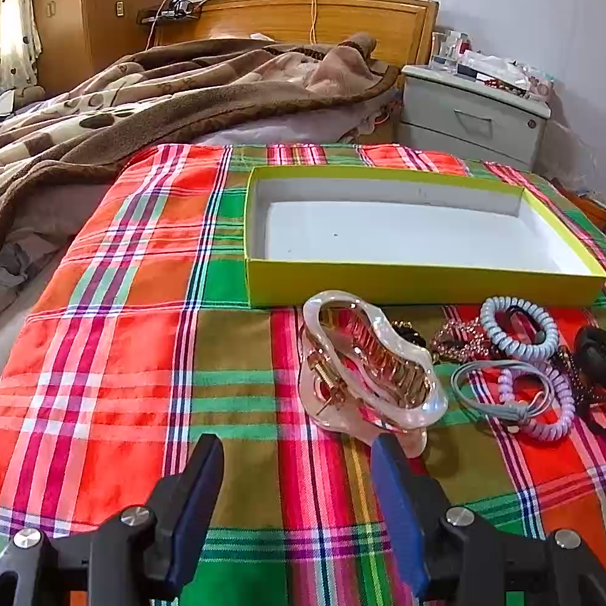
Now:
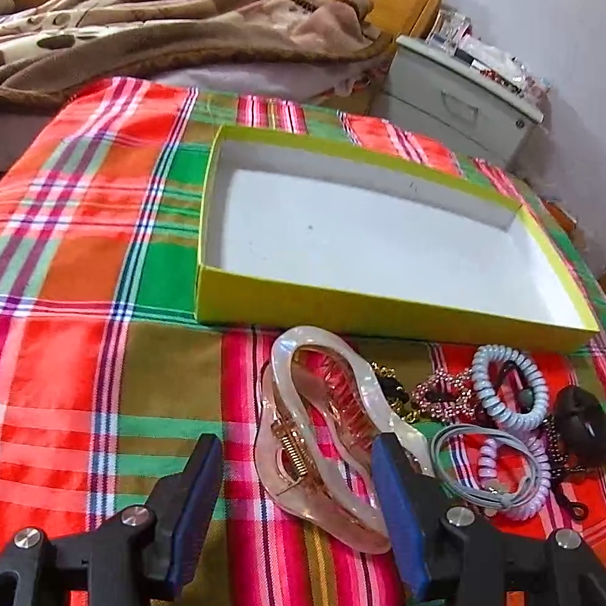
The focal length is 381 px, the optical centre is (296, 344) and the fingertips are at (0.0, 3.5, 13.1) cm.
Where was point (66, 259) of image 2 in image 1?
[144, 277]
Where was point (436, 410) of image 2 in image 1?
[453, 352]
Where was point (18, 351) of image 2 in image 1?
[111, 339]
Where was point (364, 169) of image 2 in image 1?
[377, 184]
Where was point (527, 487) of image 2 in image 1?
[543, 398]
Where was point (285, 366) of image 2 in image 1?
[316, 317]
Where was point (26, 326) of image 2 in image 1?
[117, 322]
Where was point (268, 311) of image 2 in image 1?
[304, 291]
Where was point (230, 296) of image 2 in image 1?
[272, 281]
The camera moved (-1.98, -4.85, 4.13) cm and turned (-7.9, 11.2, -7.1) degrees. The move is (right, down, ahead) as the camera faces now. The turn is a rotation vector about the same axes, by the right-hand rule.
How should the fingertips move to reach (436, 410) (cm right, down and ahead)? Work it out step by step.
Same point in image 1: (453, 352)
Lens distortion: small
Corrected for the turn = (453, 352) rotated by (7.9, -11.2, 7.1) degrees = (373, 314)
Disparity in y = 314 − 410 = -96 px
Pixels from centre = 314 − 344 = -30 px
Depth = (focal length × move down − pixels from centre × move ahead) / disparity = (381 × (-4.85) − (-30) × 4.13) / (-96) = (-1847.85 − (-123.9)) / (-96) = -1723.95 / (-96) = 18.0 cm
Right of the camera ≈ 7.0 cm
Down from the camera ≈ 3.3 cm
Offset = (right, down, depth) − fingertips = (7.0, 3.3, 18.0) − (0.0, 3.5, 13.1) = (7.0, -0.2, 4.9) cm
If I closed now, would that point be between the fingertips? no
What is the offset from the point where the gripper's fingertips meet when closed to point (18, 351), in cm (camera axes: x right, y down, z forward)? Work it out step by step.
Same point in image 1: (111, 339)
Lens distortion: large, but it mostly cancels out here
Corrected for the turn = (111, 339) rotated by (7.9, -11.2, 7.1) degrees = (10, 250)
Disparity in y = 250 − 351 = -101 px
Pixels from centre = 250 − 344 = -94 px
Depth = (focal length × move down − pixels from centre × move ahead) / disparity = (381 × (-4.85) − (-94) × 4.13) / (-101) = (-1847.85 − (-388.22)) / (-101) = -1459.63 / (-101) = 14.5 cm
Right of the camera ≈ -13.1 cm
Down from the camera ≈ 0.3 cm
Offset = (right, down, depth) − fingertips = (-13.1, 0.3, 14.5) − (0.0, 3.5, 13.1) = (-13.1, -3.2, 1.4) cm
If I closed now, would that point be between the fingertips? no
